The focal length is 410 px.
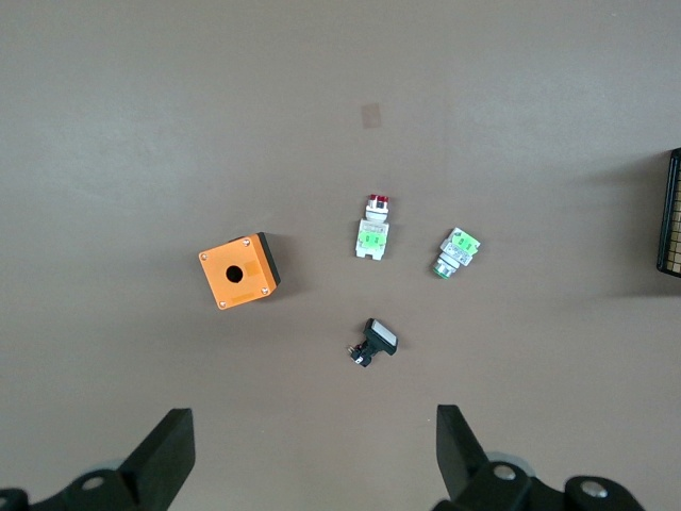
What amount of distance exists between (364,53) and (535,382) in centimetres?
50.5

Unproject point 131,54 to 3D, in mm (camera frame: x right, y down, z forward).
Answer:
(-277, -268, 533)

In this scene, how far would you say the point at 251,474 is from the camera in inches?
25.20

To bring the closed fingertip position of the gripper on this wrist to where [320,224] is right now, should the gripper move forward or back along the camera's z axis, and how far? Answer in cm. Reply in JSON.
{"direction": "forward", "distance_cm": 39.5}

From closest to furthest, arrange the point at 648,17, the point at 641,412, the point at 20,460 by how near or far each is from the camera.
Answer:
the point at 648,17, the point at 641,412, the point at 20,460

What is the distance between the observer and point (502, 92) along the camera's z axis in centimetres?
51.6

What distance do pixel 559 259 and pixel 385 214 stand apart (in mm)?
244

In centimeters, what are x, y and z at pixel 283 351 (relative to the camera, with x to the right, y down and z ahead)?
(-8.7, 13.3, 59.8)

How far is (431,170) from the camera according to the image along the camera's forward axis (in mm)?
538

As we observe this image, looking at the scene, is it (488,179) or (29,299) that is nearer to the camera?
(488,179)

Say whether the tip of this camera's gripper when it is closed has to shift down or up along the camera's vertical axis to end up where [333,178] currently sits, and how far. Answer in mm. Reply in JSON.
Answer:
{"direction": "up", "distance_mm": 171}

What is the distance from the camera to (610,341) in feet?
1.86

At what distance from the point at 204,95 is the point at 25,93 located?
0.809 feet

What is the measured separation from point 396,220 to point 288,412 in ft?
1.07

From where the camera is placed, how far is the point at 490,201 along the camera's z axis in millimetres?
542

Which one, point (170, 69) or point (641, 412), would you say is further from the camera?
point (641, 412)

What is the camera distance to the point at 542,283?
1.832ft

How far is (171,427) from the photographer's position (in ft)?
0.43

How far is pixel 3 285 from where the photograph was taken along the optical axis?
0.60 metres

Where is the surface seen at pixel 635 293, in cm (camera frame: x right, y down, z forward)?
(39.6, 4.5, 55.4)

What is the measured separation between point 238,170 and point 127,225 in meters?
0.18

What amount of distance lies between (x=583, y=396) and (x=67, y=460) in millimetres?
798

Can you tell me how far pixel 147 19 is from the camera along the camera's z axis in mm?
524

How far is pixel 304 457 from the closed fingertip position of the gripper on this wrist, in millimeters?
525

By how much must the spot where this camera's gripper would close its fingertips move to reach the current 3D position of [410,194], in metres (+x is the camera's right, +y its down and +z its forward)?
(0.098, -0.149, 0.381)

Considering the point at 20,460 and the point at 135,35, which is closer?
the point at 135,35

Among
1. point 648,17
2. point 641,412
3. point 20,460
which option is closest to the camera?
point 648,17
